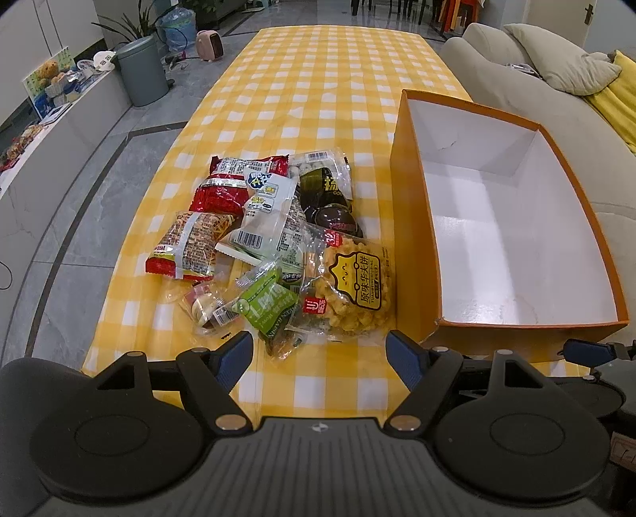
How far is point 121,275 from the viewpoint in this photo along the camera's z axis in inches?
12.14

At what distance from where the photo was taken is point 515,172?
0.382 m

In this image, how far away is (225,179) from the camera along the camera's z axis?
0.337 meters

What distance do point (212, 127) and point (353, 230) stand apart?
332mm

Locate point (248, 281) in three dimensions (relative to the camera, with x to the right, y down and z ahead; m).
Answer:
(-0.069, 0.016, 0.279)

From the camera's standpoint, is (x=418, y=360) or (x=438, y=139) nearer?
(x=418, y=360)

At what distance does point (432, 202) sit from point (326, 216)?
0.151m

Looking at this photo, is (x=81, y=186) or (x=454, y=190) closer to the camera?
(x=454, y=190)

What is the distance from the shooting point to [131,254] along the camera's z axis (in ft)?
1.060

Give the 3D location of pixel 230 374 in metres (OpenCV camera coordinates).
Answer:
(-0.034, 0.042, 0.105)

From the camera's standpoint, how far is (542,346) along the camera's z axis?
203mm

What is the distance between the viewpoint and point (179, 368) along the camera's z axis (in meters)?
0.082

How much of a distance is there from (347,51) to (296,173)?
0.553 metres

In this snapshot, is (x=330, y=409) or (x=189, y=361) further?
(x=330, y=409)

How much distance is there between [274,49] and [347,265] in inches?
28.87

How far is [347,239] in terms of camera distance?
0.951 ft

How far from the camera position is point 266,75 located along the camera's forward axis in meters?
0.563
